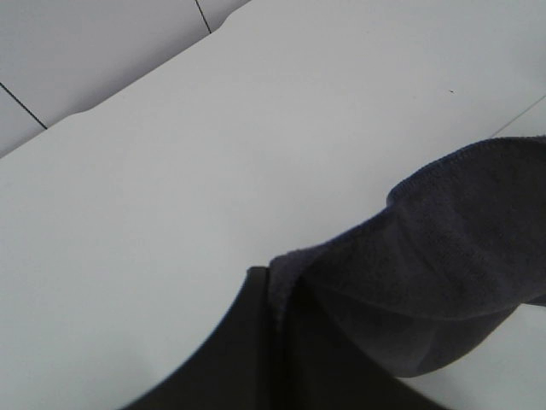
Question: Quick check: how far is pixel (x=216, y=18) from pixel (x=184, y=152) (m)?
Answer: about 0.383 metres

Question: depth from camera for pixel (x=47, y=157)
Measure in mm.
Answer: about 823 millimetres

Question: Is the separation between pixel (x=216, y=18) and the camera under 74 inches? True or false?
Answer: true

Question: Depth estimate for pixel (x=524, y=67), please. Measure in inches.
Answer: about 24.1 inches

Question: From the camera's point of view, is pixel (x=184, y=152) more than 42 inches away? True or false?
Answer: false

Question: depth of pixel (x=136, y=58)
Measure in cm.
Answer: about 89.6 centimetres

